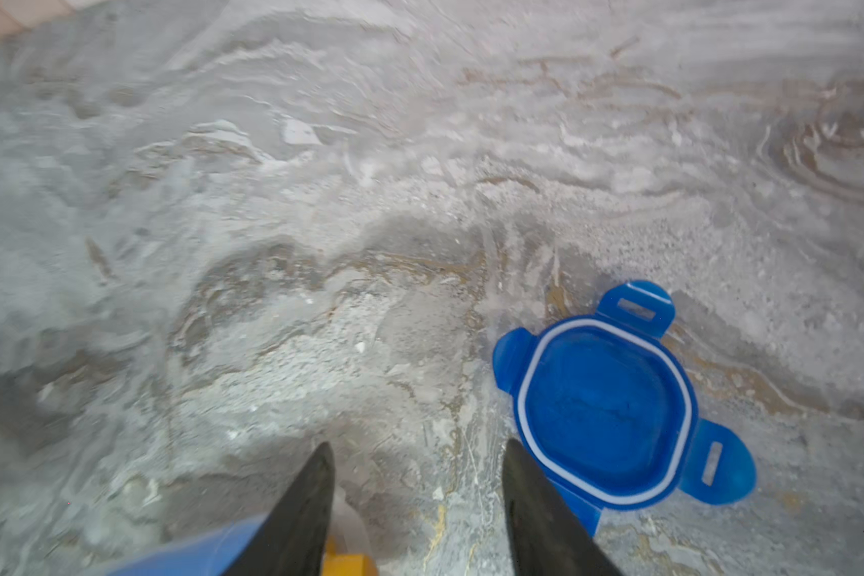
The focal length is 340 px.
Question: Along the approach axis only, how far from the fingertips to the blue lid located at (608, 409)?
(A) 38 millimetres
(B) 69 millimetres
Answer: B

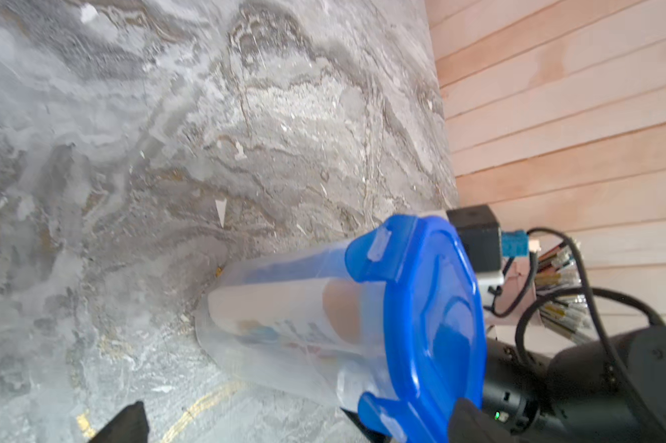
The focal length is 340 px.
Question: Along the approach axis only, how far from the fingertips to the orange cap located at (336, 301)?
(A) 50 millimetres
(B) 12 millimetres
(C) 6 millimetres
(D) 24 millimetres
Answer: A

